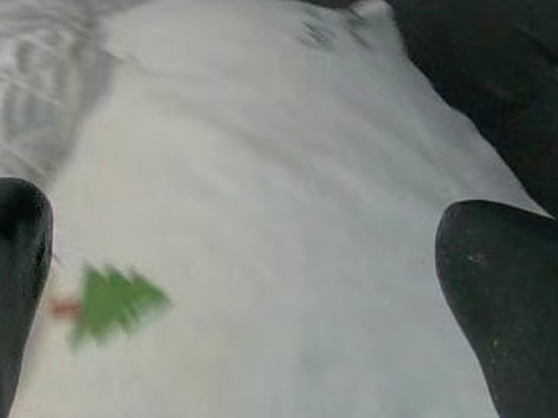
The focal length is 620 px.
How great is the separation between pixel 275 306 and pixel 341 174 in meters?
0.10

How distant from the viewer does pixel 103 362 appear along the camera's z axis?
0.25 metres

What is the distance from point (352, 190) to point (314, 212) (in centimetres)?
3.0

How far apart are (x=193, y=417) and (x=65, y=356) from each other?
0.07 m

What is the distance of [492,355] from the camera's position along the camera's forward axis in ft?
0.30

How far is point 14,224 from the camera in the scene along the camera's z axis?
82mm

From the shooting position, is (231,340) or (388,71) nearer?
(231,340)

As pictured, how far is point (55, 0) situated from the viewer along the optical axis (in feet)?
2.79

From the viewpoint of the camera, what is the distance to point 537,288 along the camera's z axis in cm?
8.0

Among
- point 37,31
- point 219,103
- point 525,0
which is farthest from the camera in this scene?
point 37,31

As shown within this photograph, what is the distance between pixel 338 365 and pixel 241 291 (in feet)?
0.16

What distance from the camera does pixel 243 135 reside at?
336 millimetres

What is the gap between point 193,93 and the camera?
1.217ft

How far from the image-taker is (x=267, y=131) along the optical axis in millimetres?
340

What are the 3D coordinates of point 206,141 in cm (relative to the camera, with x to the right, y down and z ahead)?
(-3.9, -3.7, 33.5)

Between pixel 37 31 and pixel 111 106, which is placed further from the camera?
pixel 37 31

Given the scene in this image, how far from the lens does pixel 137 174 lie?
326 millimetres

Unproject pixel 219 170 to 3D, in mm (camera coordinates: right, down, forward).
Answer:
(-31, -20, 317)

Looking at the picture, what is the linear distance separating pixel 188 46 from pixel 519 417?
37.3cm

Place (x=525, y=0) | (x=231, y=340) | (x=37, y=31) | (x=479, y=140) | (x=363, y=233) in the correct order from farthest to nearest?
(x=37, y=31), (x=525, y=0), (x=479, y=140), (x=363, y=233), (x=231, y=340)

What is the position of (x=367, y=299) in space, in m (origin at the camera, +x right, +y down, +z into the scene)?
(0.037, 0.038, 0.269)

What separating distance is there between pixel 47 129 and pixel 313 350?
0.44 m

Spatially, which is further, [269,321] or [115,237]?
[115,237]
